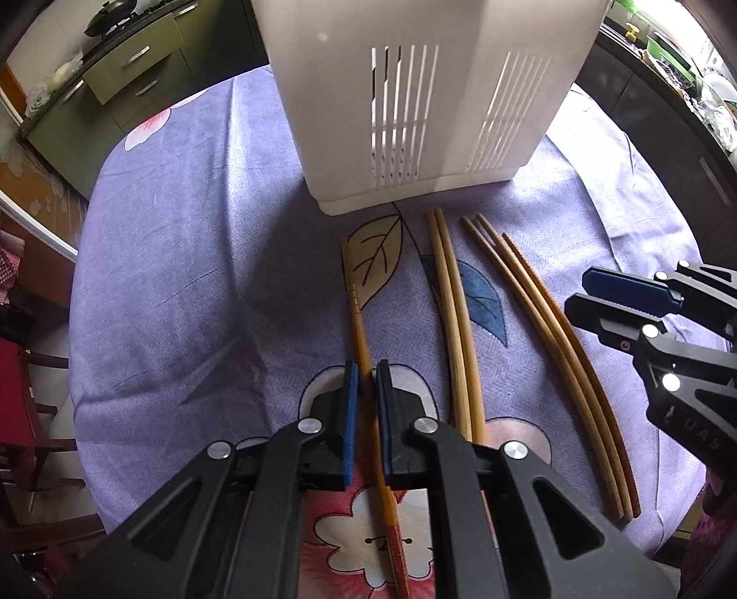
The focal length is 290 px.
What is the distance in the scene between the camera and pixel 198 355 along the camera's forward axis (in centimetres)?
13.1

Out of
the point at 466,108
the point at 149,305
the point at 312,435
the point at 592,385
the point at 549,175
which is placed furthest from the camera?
the point at 549,175

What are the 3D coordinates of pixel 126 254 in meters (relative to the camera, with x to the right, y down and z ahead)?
(-0.175, -0.032, 0.153)

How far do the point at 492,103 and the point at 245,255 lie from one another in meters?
0.14

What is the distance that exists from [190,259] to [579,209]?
0.26m

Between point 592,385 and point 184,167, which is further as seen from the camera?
point 184,167

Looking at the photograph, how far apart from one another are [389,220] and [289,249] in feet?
0.18

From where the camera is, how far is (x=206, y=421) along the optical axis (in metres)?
0.12

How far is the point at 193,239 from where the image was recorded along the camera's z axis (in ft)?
0.50

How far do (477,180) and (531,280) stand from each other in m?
0.07

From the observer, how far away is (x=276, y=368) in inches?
5.09

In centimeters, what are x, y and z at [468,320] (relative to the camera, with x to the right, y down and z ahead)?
(4.7, 1.0, 13.2)

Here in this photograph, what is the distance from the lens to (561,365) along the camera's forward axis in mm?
125

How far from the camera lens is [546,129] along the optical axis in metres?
0.12

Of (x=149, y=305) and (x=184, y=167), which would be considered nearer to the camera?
(x=149, y=305)

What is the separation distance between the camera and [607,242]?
14.9 cm

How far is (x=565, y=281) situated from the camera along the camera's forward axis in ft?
0.46

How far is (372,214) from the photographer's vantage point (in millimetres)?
154

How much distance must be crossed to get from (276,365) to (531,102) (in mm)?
174

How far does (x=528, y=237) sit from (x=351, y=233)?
0.340 ft

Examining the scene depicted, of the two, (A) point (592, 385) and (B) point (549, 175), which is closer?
(A) point (592, 385)

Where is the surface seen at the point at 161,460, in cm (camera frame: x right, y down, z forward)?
(-11.6, 9.1, 11.2)

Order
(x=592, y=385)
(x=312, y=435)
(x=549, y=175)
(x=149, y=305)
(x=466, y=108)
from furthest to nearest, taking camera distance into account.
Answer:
(x=549, y=175)
(x=149, y=305)
(x=592, y=385)
(x=466, y=108)
(x=312, y=435)
